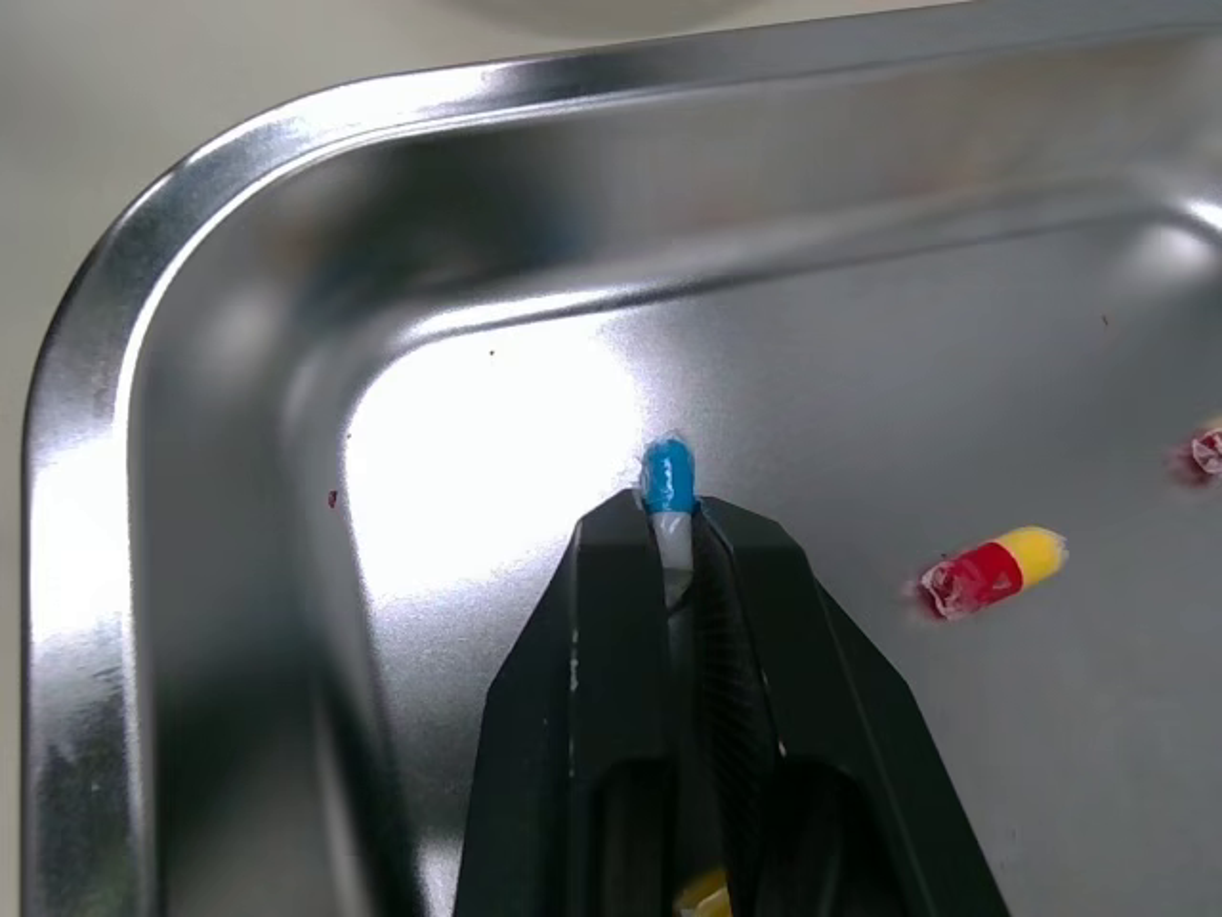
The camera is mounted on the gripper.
Give the true size of the red-yellow capsule at (995,568) along its longest axis. Use inches. Roughly is fine. Return JSON.
Answer:
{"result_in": 1}
Can you tell how far the blue-white capsule at (665,472) is from the camera? Use inches. Roughly is fine. Return JSON.
Answer:
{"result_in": 4}
